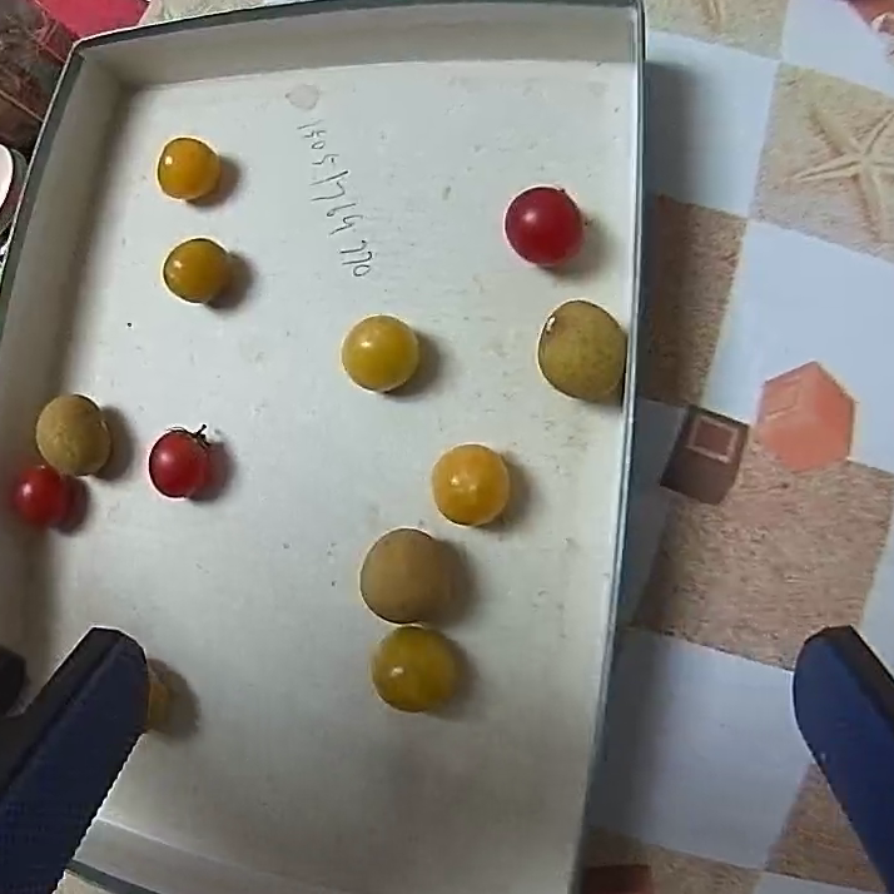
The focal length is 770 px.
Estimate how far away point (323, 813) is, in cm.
21.6
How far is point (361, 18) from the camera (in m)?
0.23
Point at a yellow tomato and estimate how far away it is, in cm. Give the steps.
Location: (416, 667)
Edge pixels: (373, 661), (461, 679)
Span in the image = √((461 − 373)² + (679 − 661)²) = 90 px
True span ≈ 2.5 cm
Depth = focal length × true span ÷ span in the image = 770 × 2.5 ÷ 90 = 21.4 cm
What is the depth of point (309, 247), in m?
0.24
